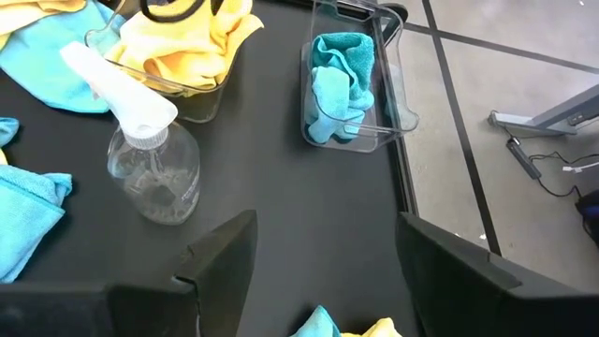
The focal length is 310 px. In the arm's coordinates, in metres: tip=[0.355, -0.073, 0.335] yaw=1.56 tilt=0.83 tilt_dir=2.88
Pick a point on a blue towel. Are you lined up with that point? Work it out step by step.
Blue towel: pixel (337, 80)
Spot straight below the gripper: (242, 287)
Gap right in the image ≈ 0.101 m
Gap up in the image ≈ 0.274 m
Image right, in the arm's axes = (cos(yaw), sin(yaw)) = (cos(1.56), sin(1.56)) = (0.011, 1.000)
Image up, in the arm's axes = (-sin(yaw), cos(yaw)) = (-1.000, 0.011)
Move = gap right × image right + gap up × image up = 0.101 × (0.011, 1.000) + 0.274 × (-1.000, 0.011) = (-0.273, 0.104) m
Target = tip + move = (0.355, -0.073) + (-0.273, 0.104) = (0.082, 0.031) m
Distance to move = √((-0.273)² + 0.104²) = 0.292 m
Lined up (within 0.02 m)? 0.292 ≥ 0.02, so no
